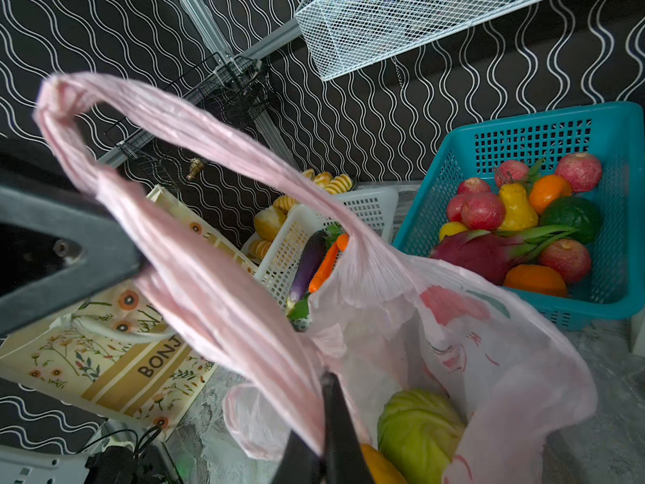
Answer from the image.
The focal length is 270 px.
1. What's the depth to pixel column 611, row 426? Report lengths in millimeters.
278 millimeters.
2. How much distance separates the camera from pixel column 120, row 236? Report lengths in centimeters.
7.3 centimeters.
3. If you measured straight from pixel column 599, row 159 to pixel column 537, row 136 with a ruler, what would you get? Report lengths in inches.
3.6 inches.
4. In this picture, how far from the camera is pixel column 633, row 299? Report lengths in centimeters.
24.7 centimeters.
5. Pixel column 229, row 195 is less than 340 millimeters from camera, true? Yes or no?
No.
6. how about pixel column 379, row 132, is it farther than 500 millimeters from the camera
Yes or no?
Yes.
